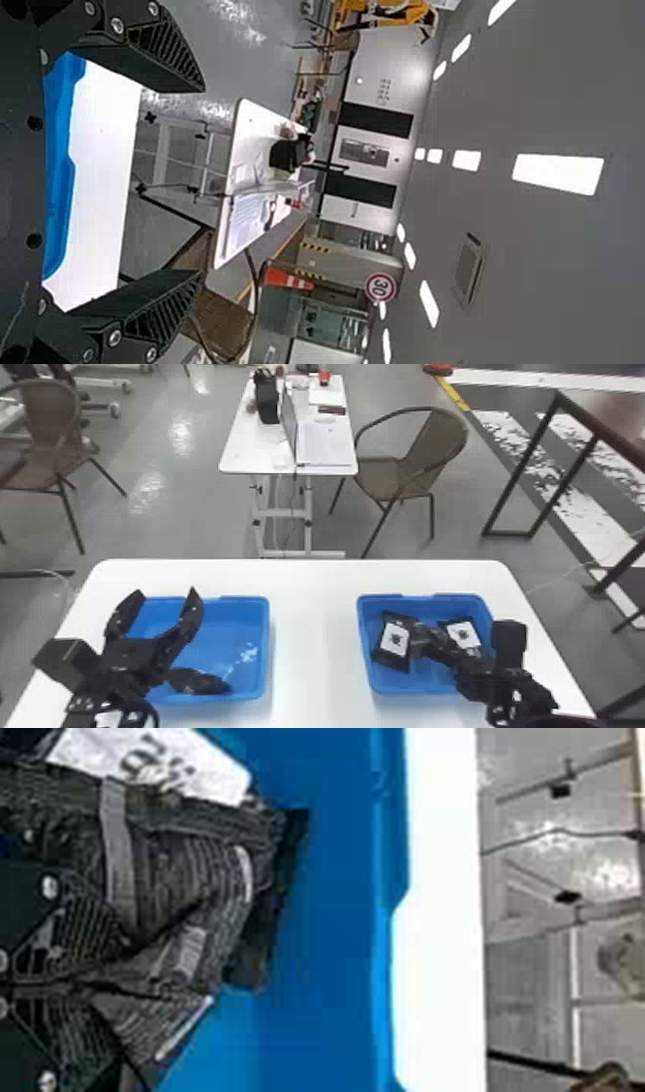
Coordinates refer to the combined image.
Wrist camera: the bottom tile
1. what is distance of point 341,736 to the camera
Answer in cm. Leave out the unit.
31.5
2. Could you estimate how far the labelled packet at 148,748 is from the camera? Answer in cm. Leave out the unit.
25.5
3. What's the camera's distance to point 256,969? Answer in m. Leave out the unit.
0.268
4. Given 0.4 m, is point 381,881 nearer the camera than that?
yes
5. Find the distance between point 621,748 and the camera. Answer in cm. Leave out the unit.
112.0
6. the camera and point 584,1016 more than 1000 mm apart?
yes
